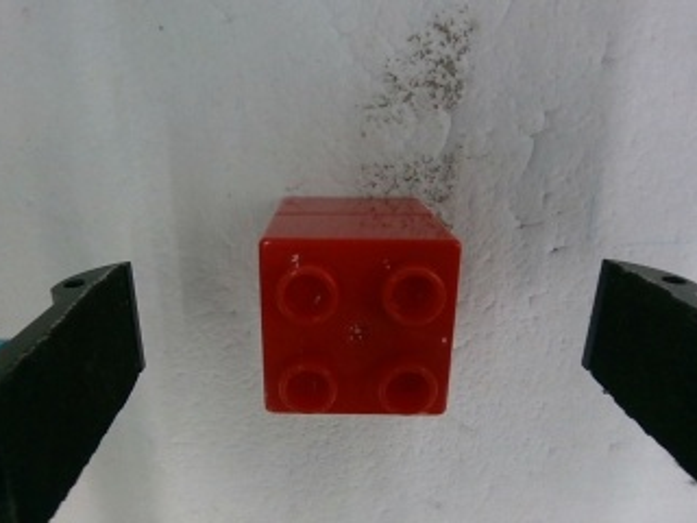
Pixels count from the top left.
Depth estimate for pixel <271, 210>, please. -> Approximately 111 millimetres.
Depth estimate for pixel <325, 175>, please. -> Approximately 110 millimetres.
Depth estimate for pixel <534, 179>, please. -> Approximately 114 millimetres.
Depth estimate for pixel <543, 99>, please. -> Approximately 109 millimetres.
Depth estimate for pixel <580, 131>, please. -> Approximately 112 millimetres.
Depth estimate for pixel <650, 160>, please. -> Approximately 115 millimetres.
